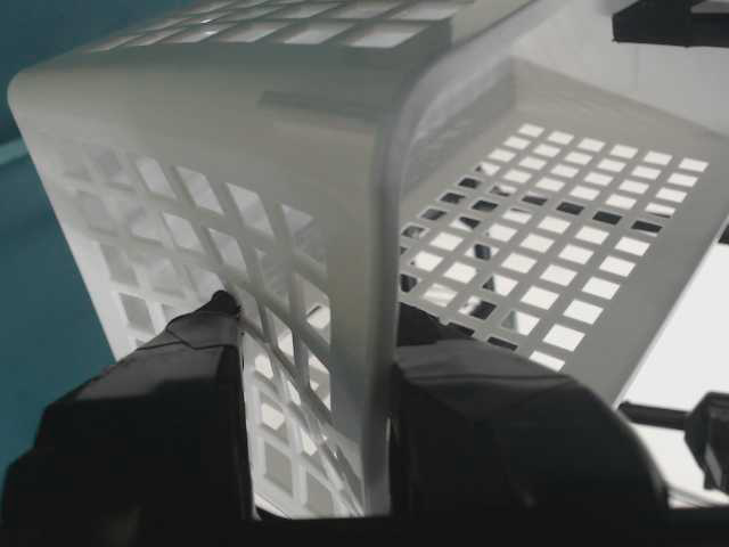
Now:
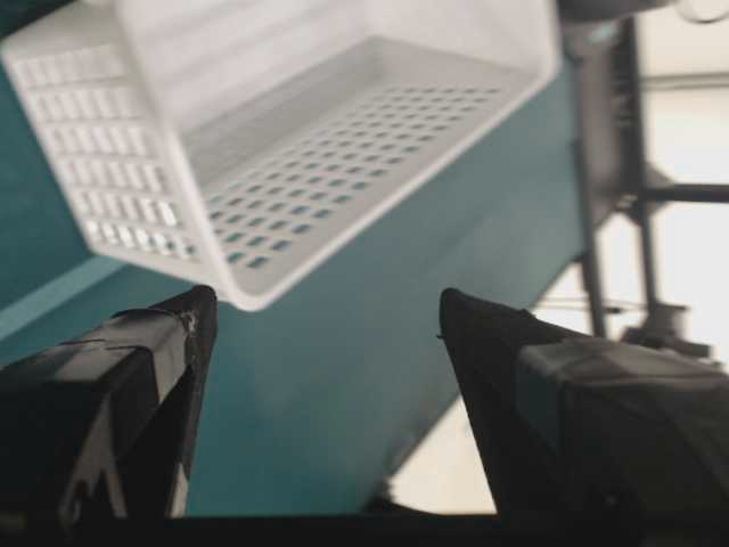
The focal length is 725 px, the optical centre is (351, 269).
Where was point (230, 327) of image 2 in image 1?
out of view
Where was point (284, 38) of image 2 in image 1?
out of view
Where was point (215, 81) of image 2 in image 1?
out of view
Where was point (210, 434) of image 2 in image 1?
out of view
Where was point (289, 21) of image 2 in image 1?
out of view
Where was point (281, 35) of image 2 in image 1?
out of view
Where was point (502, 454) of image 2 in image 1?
on the gripper
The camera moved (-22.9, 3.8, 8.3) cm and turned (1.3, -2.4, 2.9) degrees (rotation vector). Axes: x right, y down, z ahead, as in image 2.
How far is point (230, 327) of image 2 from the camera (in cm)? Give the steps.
Same point in image 1: out of view, so can't triangulate
Depth ≈ 41.9 cm
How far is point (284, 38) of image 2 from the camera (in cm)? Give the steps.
Same point in image 1: out of view, so can't triangulate
Depth ≈ 42.4 cm
